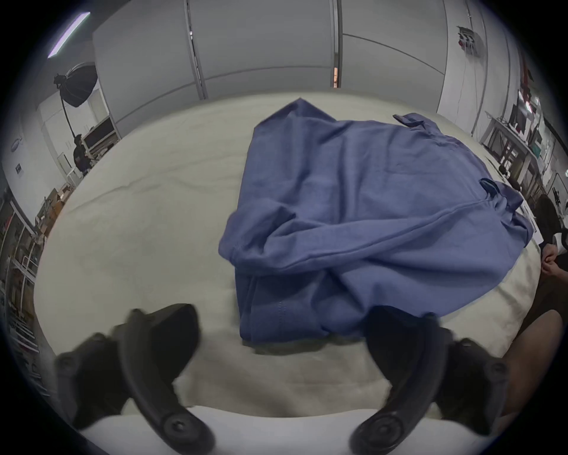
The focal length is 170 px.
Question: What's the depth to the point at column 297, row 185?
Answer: The point at column 297, row 185 sits about 157 millimetres away.

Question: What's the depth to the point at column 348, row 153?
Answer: The point at column 348, row 153 sits about 188 millimetres away.

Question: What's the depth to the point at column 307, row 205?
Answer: The point at column 307, row 205 sits about 145 millimetres away.

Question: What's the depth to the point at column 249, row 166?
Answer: The point at column 249, row 166 sits about 181 millimetres away.

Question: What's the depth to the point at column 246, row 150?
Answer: The point at column 246, row 150 sits about 218 millimetres away.

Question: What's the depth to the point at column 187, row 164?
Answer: The point at column 187, row 164 sits about 212 millimetres away.

